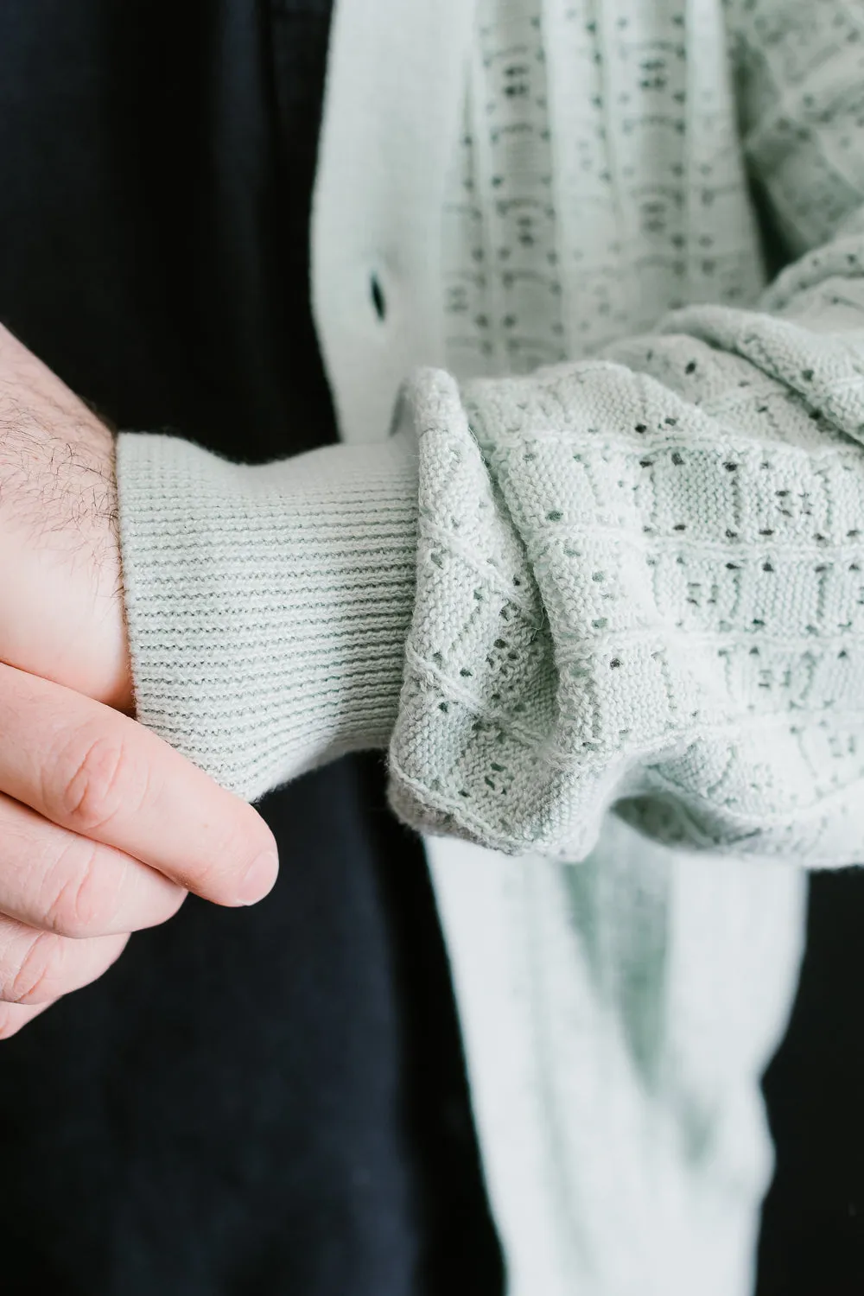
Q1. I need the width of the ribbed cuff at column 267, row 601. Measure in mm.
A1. Maybe 68 millimeters.

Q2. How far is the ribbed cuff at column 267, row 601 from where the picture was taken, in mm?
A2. It's roughly 251 millimeters from the lens.

